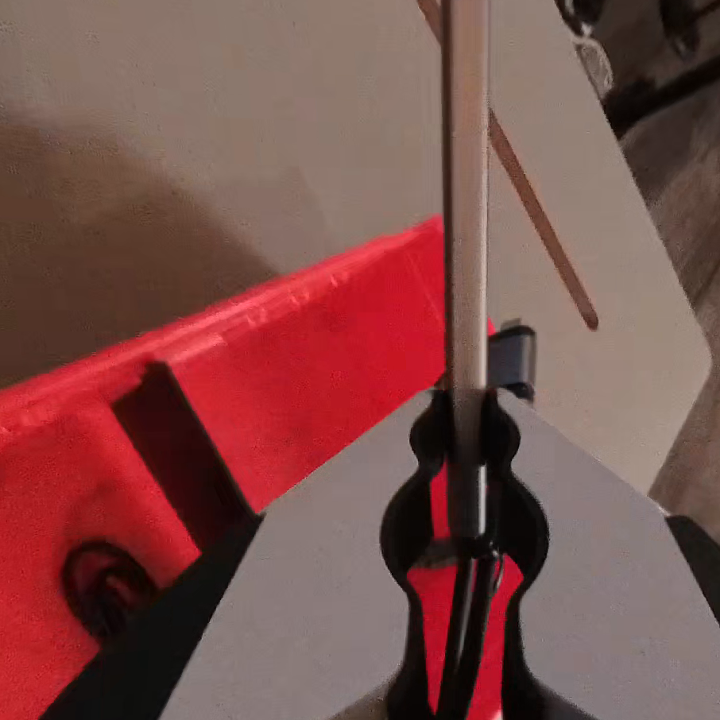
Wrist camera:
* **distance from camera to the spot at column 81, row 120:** 33.6 cm
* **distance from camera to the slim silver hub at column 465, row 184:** 11.8 cm
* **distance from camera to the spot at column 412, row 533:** 10.1 cm
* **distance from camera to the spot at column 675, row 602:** 7.2 cm
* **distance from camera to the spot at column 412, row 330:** 34.0 cm
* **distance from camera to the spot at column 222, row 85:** 38.1 cm
